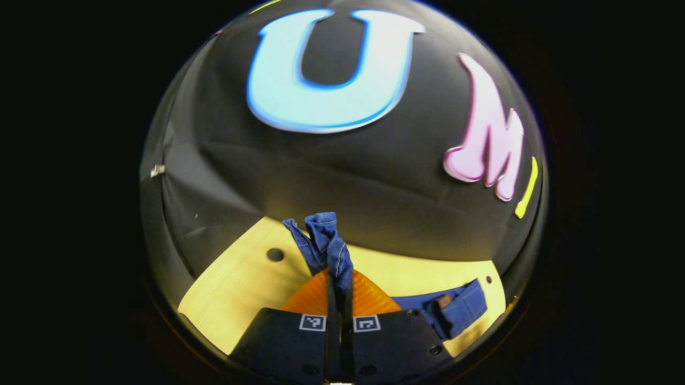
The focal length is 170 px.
As seen in the photo, which lies farther from the camera: the spot at pixel 487,223 or the spot at pixel 255,229?
Answer: the spot at pixel 255,229
Estimate the distance between the camera and the spot at pixel 268,185. (in inches) Don't use digits.
Answer: sixteen inches
Are the camera and the spot at pixel 314,85 less than 4.2 inches apart? Answer yes or no.
Answer: no
For this image, is the camera closer to the spot at pixel 266,127 or not, when compared with the spot at pixel 461,235? Answer yes or no.
Answer: yes
How much distance lies between the spot at pixel 266,127 and the spot at pixel 487,223, point to point in inches? Don't use digits.
Answer: twenty-four inches
Is the spot at pixel 264,186 more distant from the camera than 7 inches? Answer yes or no.
Answer: yes
